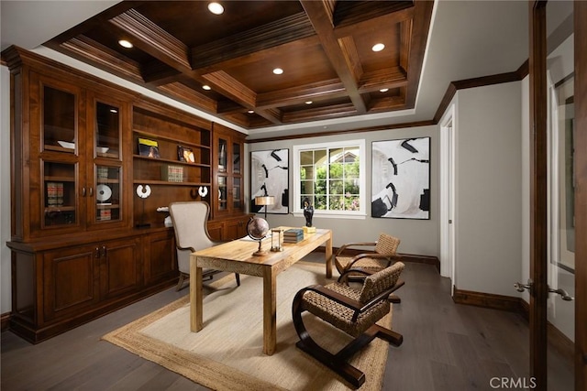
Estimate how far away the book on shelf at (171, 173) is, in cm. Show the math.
Edges: (161, 173), (184, 173)
Real size ~ 34.7 cm
Size in pixels = 184 - 161 = 23 px
Focal length ~ 250 px
Depth = focal length * real size / size in pixels = 250 * 34.7 / 23 = 377.2 cm
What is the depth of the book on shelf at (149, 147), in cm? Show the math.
Edges: (137, 147), (158, 147)
Real size ~ 29.0 cm
Size in pixels = 158 - 137 = 21 px
Depth = focal length * real size / size in pixels = 250 * 29.0 / 21 = 345.2 cm
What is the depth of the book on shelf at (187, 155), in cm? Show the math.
Edges: (177, 155), (194, 155)
Real size ~ 28.3 cm
Size in pixels = 194 - 177 = 17 px
Depth = focal length * real size / size in pixels = 250 * 28.3 / 17 = 416.2 cm
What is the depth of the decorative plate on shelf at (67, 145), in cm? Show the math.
Edges: (57, 143), (75, 146)
Real size ~ 17.6 cm
Size in pixels = sqrt((75 - 57)**2 + (146 - 143)**2) = 18 px
Depth = focal length * real size / size in pixels = 250 * 17.6 / 18 = 244.4 cm
